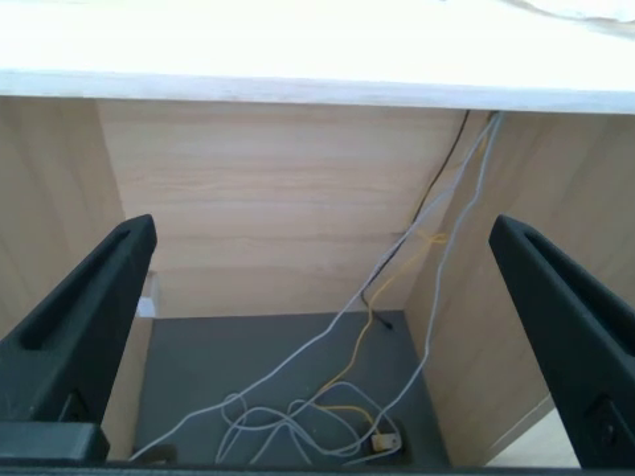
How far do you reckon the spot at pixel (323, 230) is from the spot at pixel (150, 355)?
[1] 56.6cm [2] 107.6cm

1

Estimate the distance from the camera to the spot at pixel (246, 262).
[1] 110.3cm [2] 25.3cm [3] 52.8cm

1

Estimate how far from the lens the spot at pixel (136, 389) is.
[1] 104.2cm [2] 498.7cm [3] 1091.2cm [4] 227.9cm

1

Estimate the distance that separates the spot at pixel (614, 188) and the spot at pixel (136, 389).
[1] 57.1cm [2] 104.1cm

2

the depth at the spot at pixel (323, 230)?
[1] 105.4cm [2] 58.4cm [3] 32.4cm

1

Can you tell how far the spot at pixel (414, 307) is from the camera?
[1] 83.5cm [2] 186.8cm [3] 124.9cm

3

